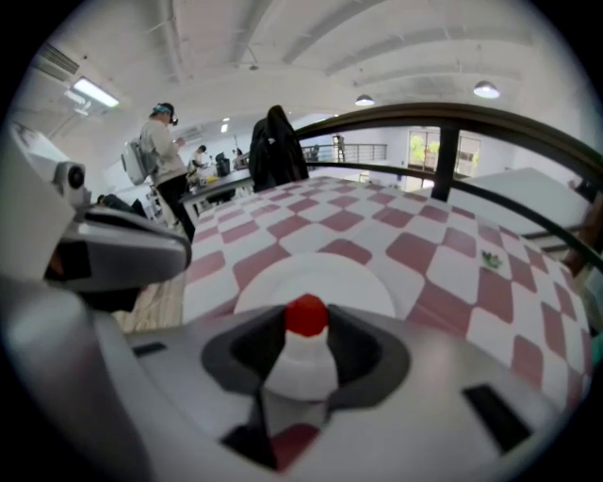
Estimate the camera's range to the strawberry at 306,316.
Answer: I'd estimate 100 mm.
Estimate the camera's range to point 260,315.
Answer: I'd estimate 84 mm.
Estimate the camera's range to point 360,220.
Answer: I'd estimate 261 mm.
